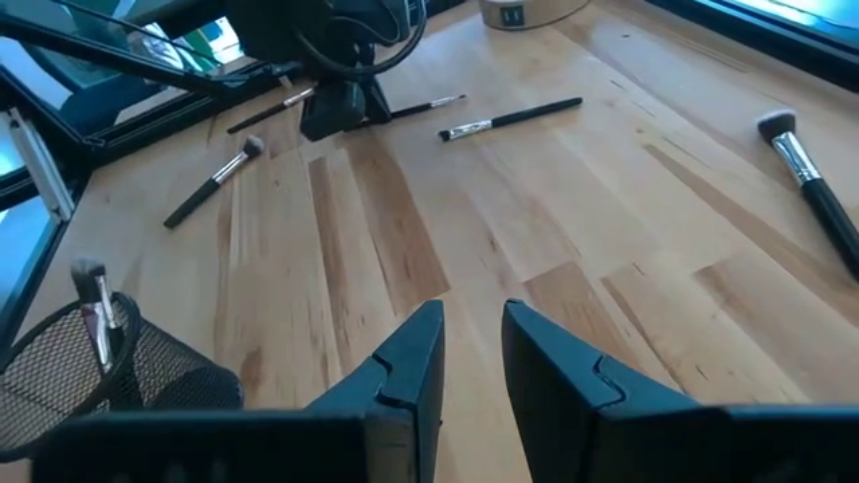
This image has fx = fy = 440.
1. Which side of the fingers is the slim silver-ferruled makeup brush near (x=776, y=126) on, and how far over? Measure in centimeters.
21.8 centimeters right
2. How much up or down, in tool terms, separates the jaws' aim from the slim silver-ferruled makeup brush near (x=776, y=126)? Measure in centimeters.
2.6 centimeters up
3. how far is the slim silver-ferruled makeup brush near (x=776, y=126) in front of gripper along the direction its pointing
Measure in centimeters.
20.7 centimeters
